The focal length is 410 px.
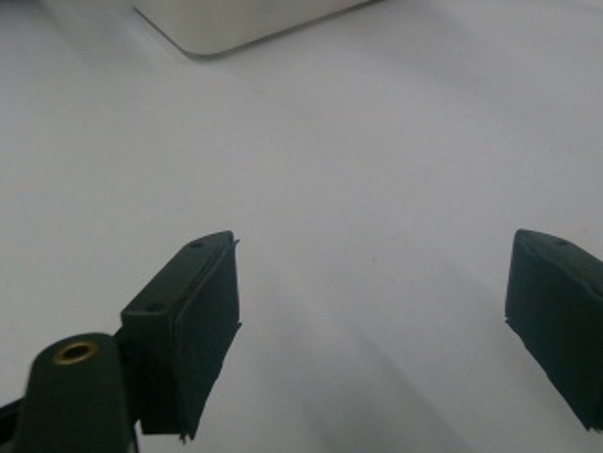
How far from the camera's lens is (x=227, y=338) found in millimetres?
92

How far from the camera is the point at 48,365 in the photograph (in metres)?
0.065

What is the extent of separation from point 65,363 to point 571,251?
0.308 ft

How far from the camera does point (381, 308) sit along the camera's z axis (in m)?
0.148

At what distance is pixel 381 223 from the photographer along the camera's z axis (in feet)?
0.570

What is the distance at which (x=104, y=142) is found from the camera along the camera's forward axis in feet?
0.735

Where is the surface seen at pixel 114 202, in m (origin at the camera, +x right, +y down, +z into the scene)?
(-0.085, -0.011, 0.195)

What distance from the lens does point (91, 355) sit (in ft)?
0.218

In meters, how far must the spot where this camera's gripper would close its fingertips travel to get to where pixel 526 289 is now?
0.041

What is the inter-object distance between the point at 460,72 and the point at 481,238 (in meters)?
0.133

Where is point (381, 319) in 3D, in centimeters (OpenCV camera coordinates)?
(2.9, 3.3, 14.5)

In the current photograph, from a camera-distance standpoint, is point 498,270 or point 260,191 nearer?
point 498,270

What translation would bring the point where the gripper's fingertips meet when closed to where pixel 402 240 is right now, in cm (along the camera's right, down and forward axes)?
(2.3, -0.1, 5.6)

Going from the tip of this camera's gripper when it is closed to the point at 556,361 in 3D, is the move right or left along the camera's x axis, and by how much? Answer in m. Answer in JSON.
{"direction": "right", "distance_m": 0.031}

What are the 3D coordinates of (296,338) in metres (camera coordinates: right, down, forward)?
(-0.001, 0.039, 0.144)

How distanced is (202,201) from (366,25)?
0.193 m

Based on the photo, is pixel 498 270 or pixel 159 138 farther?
pixel 159 138

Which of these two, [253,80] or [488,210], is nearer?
[488,210]

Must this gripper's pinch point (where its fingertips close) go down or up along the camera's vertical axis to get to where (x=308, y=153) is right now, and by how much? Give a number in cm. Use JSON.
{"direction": "up", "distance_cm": 4.3}

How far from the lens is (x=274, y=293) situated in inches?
6.16

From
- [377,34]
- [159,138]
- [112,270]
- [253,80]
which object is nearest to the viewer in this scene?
[112,270]

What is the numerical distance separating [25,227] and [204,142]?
88mm

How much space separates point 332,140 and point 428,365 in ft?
0.403

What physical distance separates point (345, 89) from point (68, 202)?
0.157 m

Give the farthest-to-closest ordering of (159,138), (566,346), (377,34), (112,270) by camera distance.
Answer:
1. (377,34)
2. (159,138)
3. (112,270)
4. (566,346)

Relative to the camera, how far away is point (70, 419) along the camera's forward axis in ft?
0.176

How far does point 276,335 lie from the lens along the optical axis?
0.146 m
